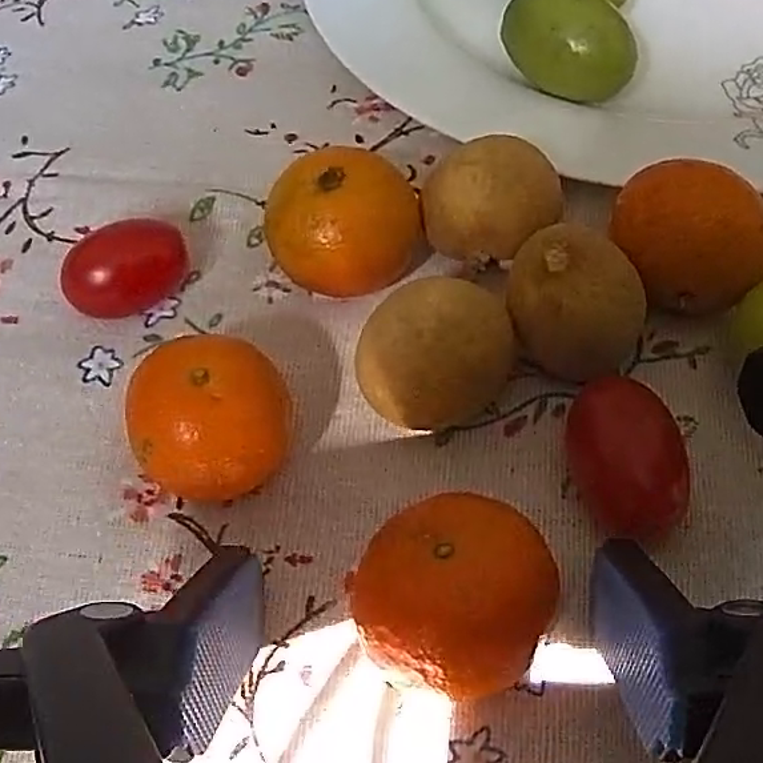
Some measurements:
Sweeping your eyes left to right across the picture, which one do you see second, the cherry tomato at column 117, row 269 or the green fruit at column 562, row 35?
The green fruit.
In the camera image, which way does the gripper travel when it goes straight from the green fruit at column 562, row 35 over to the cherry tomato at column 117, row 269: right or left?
Left.
